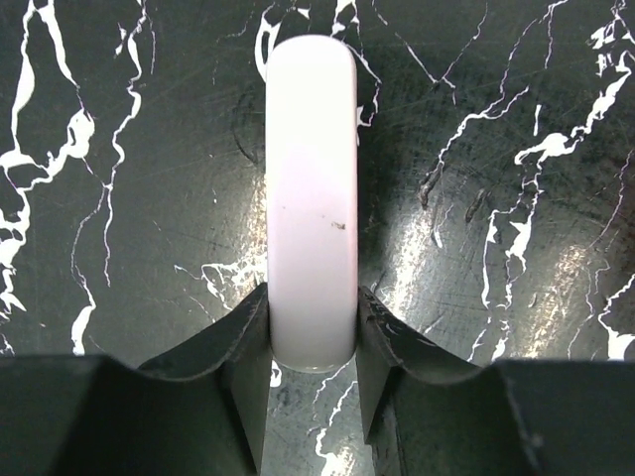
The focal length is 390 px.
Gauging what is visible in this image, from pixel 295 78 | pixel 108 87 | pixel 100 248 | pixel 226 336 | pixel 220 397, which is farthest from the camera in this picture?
pixel 100 248

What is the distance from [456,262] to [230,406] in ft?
0.40

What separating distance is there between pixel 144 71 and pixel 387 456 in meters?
0.16

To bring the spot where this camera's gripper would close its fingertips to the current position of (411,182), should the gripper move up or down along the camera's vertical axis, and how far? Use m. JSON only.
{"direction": "up", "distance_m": 0.043}

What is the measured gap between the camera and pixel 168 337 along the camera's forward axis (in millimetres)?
190

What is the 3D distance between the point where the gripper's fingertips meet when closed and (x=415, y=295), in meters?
0.05

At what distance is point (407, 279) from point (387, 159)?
2.10 inches

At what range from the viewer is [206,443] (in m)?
0.06

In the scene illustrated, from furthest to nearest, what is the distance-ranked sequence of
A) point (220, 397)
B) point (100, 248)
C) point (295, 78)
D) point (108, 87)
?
point (100, 248)
point (108, 87)
point (295, 78)
point (220, 397)

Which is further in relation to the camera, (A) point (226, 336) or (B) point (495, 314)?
(B) point (495, 314)

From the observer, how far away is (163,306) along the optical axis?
7.30 inches

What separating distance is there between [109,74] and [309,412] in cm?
17.9

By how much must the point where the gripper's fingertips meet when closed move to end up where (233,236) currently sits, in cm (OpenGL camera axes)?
(-3.6, 2.2, -2.3)

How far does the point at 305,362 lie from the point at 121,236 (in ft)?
0.36

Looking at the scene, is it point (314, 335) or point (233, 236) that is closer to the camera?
point (314, 335)

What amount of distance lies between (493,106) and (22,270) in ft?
0.74

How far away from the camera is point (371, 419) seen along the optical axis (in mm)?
103

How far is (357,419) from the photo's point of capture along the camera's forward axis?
0.637 ft

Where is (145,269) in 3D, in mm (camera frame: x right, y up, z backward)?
(-81, -13, -181)

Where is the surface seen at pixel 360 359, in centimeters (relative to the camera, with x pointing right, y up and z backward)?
(1.4, -3.8, -12.6)

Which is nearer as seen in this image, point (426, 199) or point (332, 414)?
point (426, 199)

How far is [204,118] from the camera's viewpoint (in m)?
0.16

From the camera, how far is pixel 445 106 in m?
0.15

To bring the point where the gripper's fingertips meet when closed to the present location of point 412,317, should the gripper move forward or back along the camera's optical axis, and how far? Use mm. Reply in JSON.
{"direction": "forward", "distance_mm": 27}

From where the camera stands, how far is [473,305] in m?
0.17

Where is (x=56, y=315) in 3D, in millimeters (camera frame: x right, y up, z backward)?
(-132, -37, -192)

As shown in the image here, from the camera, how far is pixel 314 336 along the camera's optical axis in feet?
0.41
